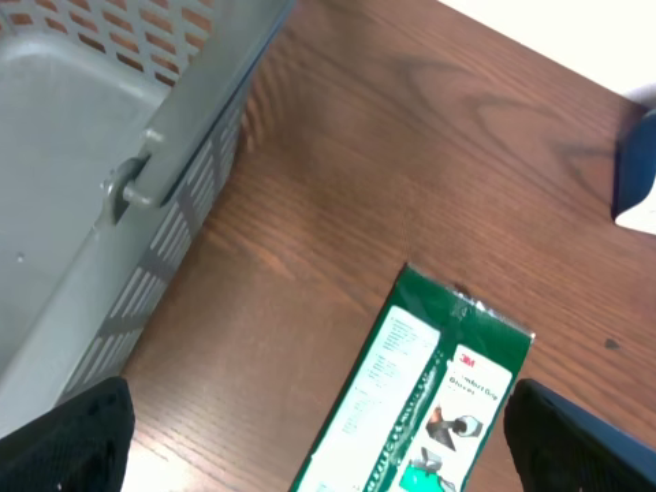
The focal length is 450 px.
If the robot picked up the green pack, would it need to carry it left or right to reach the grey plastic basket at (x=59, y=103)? Left
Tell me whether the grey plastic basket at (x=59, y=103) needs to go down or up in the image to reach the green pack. Down
